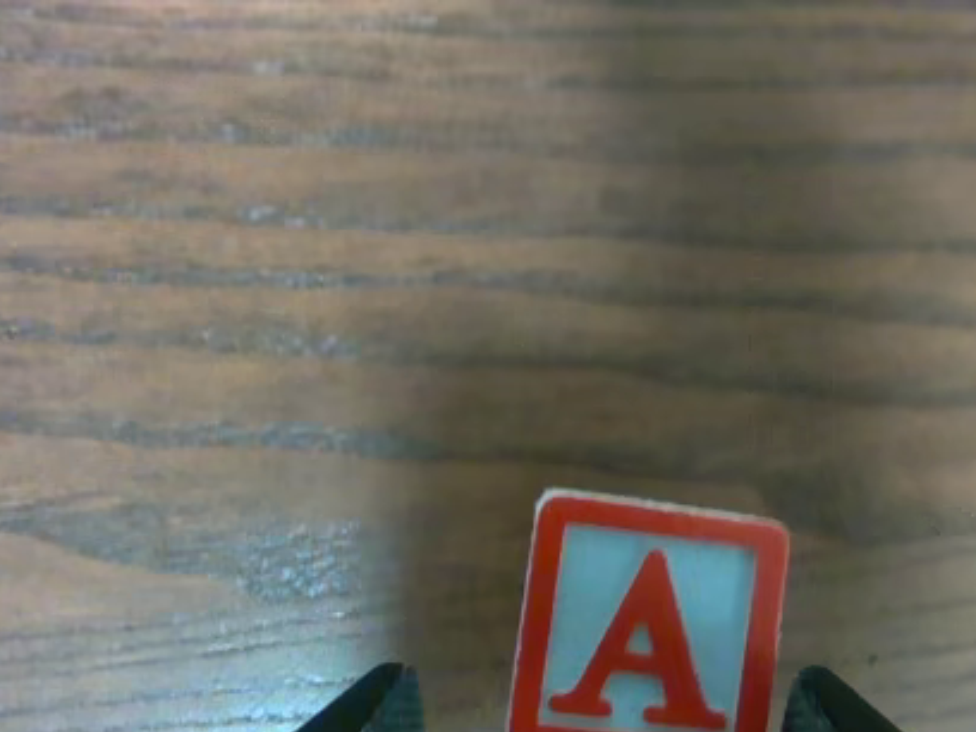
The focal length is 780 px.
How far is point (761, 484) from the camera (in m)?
0.121
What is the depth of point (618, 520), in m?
0.085
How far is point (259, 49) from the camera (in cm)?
12.0
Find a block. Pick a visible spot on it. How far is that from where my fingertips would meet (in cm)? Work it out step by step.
Where the fingertips would meet: pixel (588, 706), depth ≈ 9.5 cm
Block: pixel (656, 577), depth ≈ 8.5 cm
Ahead = object depth - fingertip depth = 8.5 - 9.5 = -1.0 cm
Right of the fingertips ≈ 0.7 cm
Down from the fingertips ≈ -1.8 cm
Straight-line distance = √(ahead² + right² + down²) = √((-1.0)² + 0.7² + (-1.8)²) = 2.2 cm
